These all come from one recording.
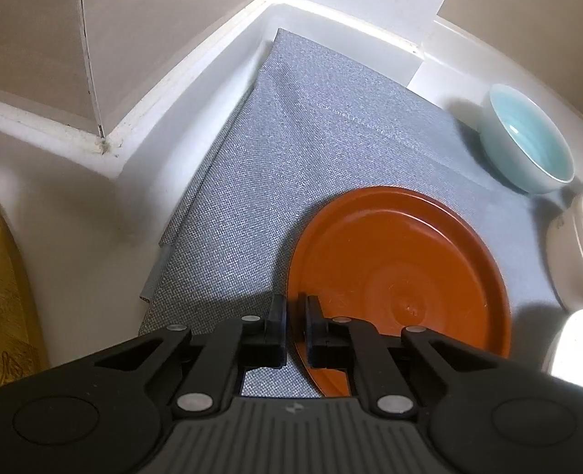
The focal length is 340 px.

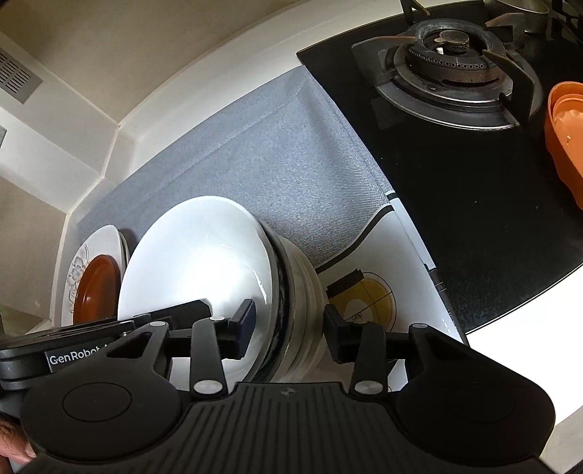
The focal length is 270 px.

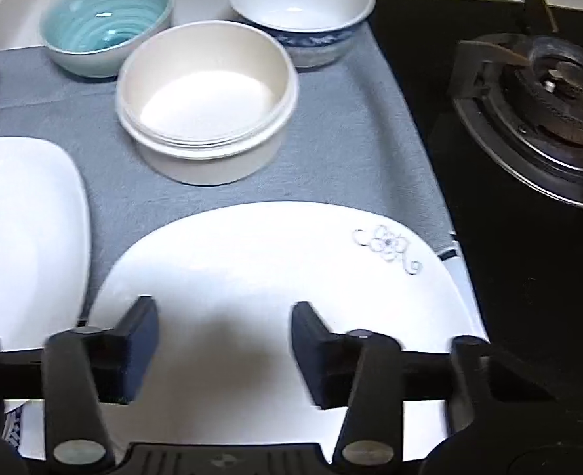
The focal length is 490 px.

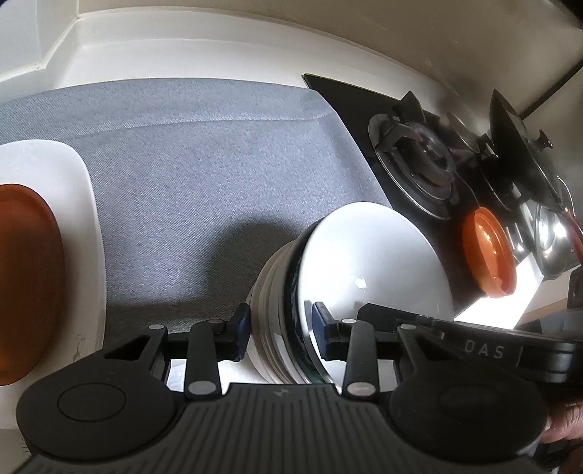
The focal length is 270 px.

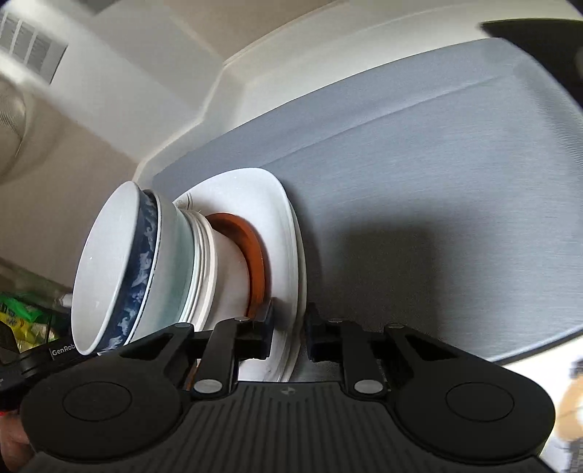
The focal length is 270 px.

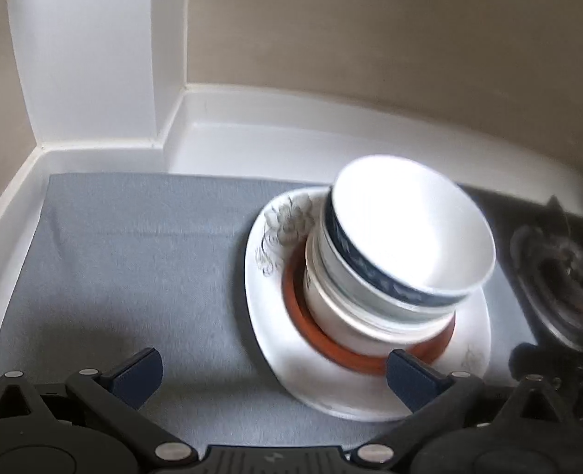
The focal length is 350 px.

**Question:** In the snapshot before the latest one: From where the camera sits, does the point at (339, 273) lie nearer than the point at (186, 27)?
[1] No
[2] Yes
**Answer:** [2] Yes

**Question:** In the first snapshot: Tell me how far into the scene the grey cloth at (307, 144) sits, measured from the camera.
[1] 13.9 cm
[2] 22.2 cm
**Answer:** [2] 22.2 cm

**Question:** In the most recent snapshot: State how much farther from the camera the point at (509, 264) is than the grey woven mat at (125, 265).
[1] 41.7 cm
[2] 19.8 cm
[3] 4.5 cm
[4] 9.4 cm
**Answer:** [4] 9.4 cm

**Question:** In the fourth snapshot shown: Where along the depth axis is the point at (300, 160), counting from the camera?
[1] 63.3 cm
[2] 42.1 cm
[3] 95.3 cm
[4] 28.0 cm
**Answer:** [4] 28.0 cm

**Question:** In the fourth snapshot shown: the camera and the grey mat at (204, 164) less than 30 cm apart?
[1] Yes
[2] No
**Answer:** [1] Yes

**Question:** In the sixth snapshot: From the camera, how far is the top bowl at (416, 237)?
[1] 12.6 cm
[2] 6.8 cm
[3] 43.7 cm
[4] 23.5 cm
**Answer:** [4] 23.5 cm

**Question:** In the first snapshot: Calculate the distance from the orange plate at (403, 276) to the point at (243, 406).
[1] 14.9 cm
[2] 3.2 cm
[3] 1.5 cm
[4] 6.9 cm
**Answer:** [1] 14.9 cm

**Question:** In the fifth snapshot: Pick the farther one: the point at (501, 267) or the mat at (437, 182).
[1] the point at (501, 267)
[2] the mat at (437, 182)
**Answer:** [2] the mat at (437, 182)

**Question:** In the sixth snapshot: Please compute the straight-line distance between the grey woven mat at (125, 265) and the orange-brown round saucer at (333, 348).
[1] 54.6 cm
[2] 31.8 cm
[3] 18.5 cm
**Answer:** [3] 18.5 cm

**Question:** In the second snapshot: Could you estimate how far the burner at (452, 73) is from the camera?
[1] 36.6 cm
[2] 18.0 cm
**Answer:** [2] 18.0 cm

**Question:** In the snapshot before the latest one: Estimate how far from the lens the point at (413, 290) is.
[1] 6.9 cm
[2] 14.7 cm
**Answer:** [2] 14.7 cm

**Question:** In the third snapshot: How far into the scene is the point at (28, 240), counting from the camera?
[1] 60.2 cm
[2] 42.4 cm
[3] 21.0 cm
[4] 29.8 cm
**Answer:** [4] 29.8 cm

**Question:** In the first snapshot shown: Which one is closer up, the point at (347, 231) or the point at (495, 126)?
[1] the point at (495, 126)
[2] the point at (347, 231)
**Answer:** [2] the point at (347, 231)

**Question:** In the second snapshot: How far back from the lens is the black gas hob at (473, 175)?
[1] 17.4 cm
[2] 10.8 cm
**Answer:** [1] 17.4 cm

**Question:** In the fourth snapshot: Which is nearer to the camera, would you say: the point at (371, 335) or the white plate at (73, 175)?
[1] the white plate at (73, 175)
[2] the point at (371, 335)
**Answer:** [2] the point at (371, 335)

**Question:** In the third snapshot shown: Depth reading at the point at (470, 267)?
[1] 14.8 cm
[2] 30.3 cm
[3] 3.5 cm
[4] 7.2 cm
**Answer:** [2] 30.3 cm

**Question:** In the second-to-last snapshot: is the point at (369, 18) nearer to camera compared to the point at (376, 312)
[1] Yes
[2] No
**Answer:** [2] No

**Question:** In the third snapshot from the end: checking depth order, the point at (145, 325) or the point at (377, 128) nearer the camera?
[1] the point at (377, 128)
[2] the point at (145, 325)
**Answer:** [2] the point at (145, 325)

